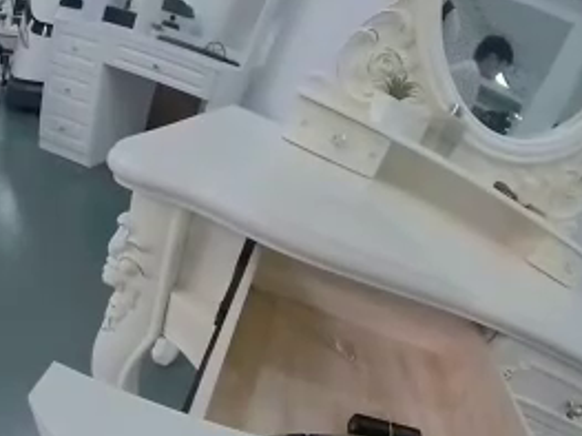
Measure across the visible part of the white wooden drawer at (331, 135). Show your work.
True size ≈ 15.7 cm
Edge pixels: (296, 119), (381, 158)
Size in the image = √((381 − 296)² + (158 − 119)²) = 94 px
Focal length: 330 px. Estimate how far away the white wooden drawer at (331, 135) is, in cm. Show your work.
Distance from the camera = focal length × true size ÷ size in the image = 330 × 15.7 ÷ 94 = 55.1 cm
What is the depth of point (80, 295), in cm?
107.4
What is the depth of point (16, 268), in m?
1.006
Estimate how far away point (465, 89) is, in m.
0.640
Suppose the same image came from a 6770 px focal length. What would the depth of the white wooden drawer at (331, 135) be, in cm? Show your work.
Distance from the camera = focal length × true size ÷ size in the image = 6770 × 15.7 ÷ 94 = 1130.7 cm
